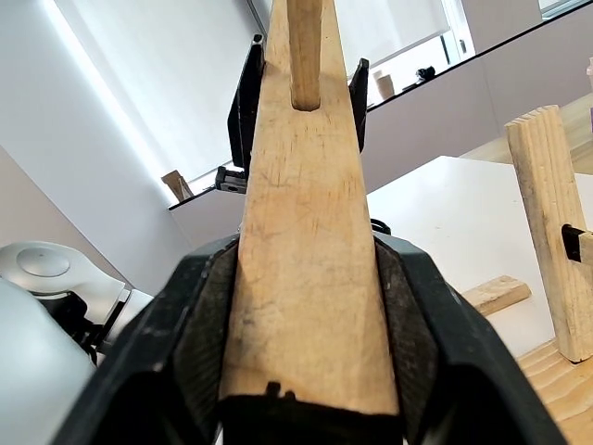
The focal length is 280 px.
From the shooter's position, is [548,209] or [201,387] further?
[548,209]

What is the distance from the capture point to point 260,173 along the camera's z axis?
0.319 ft

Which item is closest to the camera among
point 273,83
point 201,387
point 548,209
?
point 201,387

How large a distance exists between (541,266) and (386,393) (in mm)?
265

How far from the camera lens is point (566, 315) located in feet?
0.801

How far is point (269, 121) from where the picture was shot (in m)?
0.108

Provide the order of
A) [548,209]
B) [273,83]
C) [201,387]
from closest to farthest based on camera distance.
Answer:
[201,387], [273,83], [548,209]

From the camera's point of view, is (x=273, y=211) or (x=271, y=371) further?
(x=273, y=211)

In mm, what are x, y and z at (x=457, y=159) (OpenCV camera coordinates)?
(480, -224, 868)

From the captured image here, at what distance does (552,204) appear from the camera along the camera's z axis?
0.226 metres

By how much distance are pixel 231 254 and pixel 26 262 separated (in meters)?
0.316

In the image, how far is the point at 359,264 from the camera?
0.081 metres

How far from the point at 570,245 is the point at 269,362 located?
277 mm

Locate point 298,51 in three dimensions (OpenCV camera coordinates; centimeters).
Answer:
(-0.1, -6.8, 10.5)

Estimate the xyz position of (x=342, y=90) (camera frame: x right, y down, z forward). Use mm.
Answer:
(17, -61, 120)

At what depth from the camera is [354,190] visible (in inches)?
3.77

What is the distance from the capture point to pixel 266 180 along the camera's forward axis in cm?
9.6

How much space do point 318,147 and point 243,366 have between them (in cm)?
7.5

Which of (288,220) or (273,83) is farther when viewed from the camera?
(273,83)

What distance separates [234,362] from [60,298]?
29.9 cm

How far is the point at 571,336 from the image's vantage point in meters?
0.247

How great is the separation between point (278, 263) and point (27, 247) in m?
0.335

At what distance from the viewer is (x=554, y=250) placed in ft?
0.764
